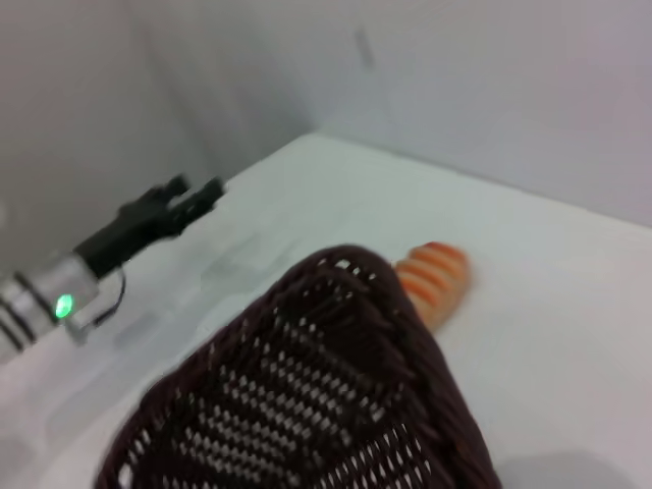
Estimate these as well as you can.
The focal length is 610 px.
The surface at <316, 112> lies at roughly 33.2 inches from the camera.
The surface at <394, 172> lies at a distance from the surface at <316, 112> of about 7.0 inches.
Relative to the camera, the surface at <243, 174> is deeper than the surface at <557, 331> by 16.6 inches.
The surface at <154, 48> lies at roughly 40.3 inches from the camera.
Measured from the camera, the surface at <627, 248> is 19.7 inches away.
